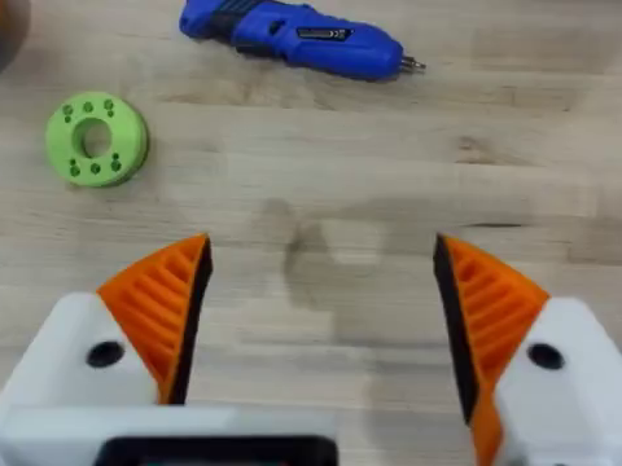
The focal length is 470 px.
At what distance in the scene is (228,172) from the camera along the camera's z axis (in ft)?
1.507

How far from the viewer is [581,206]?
45.4 cm

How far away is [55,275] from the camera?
0.462m

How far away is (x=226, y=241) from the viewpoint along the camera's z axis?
46.0 centimetres

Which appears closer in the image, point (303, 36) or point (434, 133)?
point (303, 36)

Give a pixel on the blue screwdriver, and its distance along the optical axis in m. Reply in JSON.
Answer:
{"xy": [287, 36], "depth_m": 0.419}

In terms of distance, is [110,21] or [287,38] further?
[110,21]

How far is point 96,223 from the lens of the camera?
0.461m

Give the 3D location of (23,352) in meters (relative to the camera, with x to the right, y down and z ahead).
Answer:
(-0.277, 0.116, 0.463)

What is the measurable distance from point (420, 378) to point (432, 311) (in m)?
0.066

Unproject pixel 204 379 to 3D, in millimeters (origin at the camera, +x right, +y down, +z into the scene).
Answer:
(-103, 142, 460)

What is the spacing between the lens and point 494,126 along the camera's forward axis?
1.494 ft

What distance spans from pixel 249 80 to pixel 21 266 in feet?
0.931

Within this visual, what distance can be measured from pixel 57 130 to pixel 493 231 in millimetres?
421

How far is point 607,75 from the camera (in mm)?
453

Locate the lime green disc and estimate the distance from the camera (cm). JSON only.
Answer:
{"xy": [95, 137], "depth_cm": 45.7}

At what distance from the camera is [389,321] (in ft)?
1.499

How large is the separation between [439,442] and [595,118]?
34.8 centimetres
